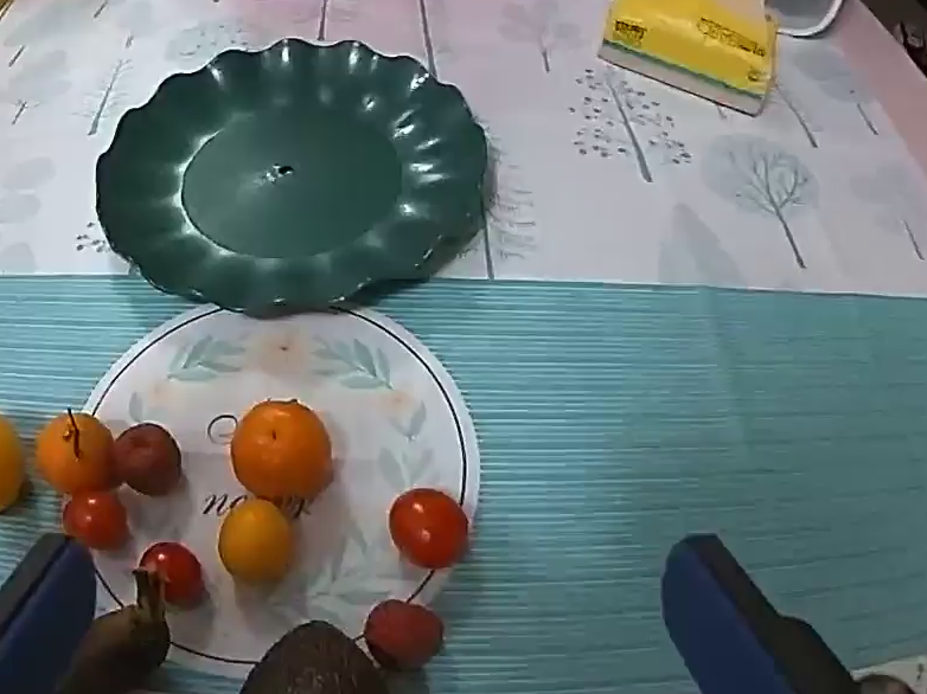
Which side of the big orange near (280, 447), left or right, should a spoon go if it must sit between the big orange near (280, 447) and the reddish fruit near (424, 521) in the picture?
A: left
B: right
B

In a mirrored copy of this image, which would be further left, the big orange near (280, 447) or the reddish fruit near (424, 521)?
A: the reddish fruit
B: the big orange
A

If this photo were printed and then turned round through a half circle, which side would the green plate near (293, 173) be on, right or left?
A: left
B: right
B

